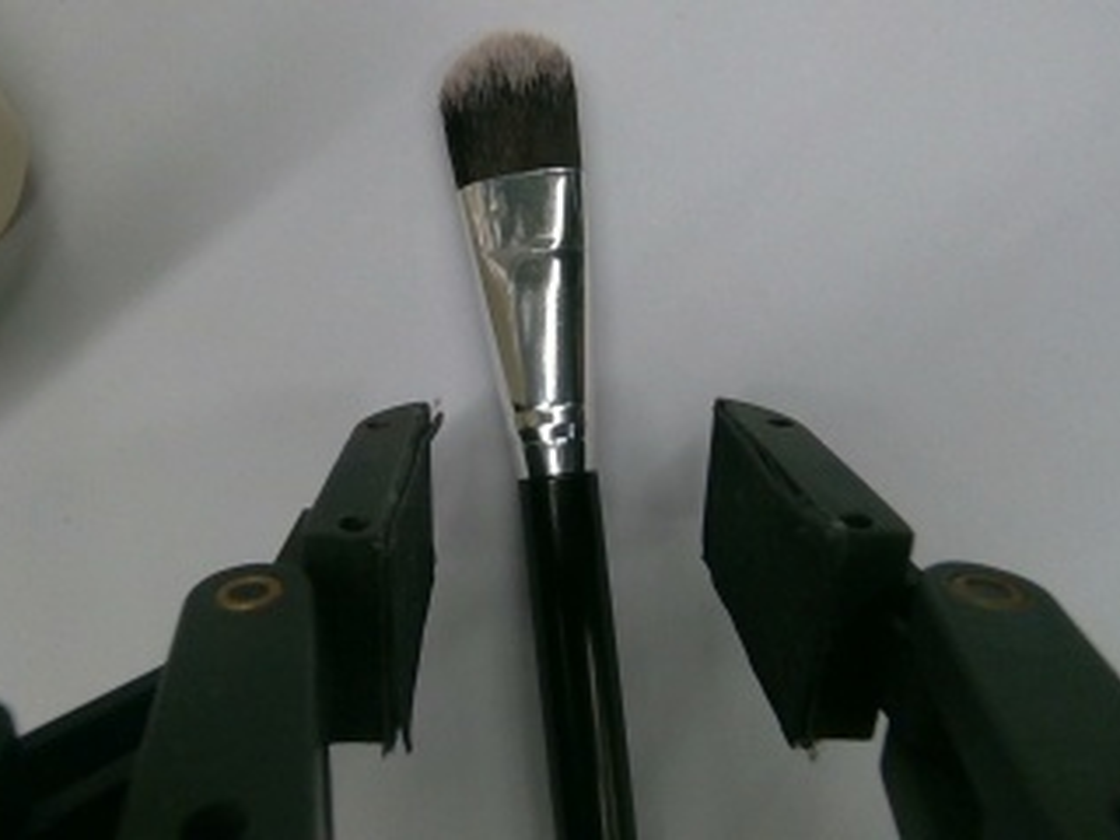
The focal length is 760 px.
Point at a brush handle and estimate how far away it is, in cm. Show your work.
Location: (561, 547)
Edges: (541, 662), (614, 655)
Size in the image = √((614 - 541)² + (662 - 655)²) = 73 px
Physical size ≈ 1.1 cm
Distance from the camera = focal length · physical size / size in the image = 760 · 1.1 / 73 = 11.5 cm
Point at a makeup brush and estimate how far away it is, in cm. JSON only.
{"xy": [512, 127], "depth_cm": 11.5}
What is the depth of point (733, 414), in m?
0.09
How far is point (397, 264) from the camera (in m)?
0.12
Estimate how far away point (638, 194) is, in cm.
12.1
